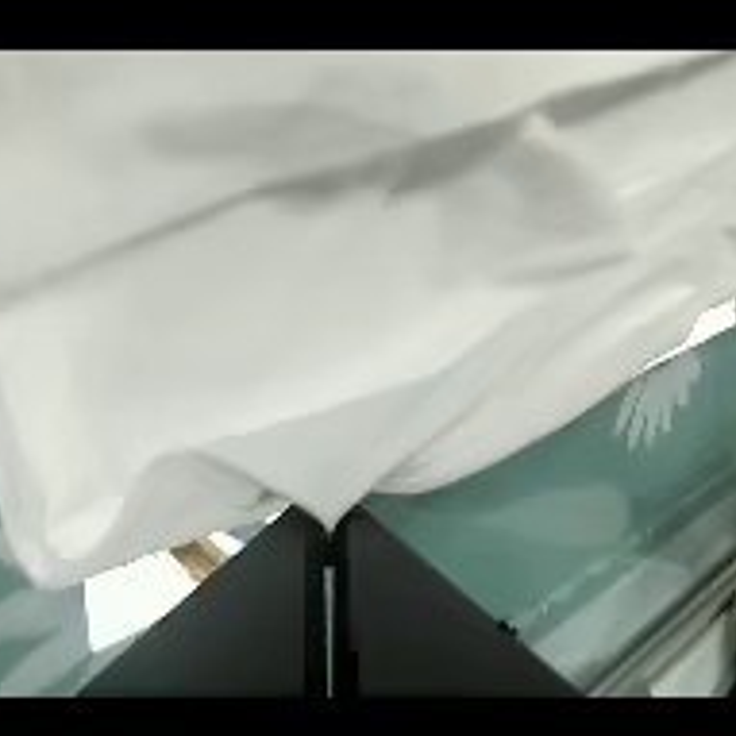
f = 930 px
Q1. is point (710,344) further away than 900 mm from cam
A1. no

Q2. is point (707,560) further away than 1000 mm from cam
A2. no

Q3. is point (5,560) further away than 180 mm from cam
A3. yes

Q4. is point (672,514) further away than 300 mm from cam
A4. yes

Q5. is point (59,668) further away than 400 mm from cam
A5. no

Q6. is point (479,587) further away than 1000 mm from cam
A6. no

